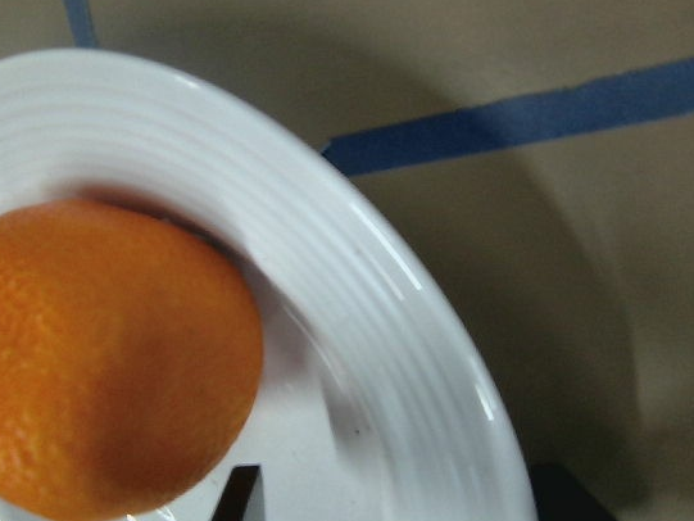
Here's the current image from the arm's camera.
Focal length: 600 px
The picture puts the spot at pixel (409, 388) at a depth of 11.6 cm.
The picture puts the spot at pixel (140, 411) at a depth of 11.7 cm.
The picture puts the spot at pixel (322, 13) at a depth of 13.6 cm.
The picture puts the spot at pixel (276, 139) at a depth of 11.2 cm.
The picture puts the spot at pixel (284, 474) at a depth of 17.6 cm.
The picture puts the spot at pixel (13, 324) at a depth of 11.3 cm.
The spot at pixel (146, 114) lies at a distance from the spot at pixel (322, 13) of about 4.5 cm.
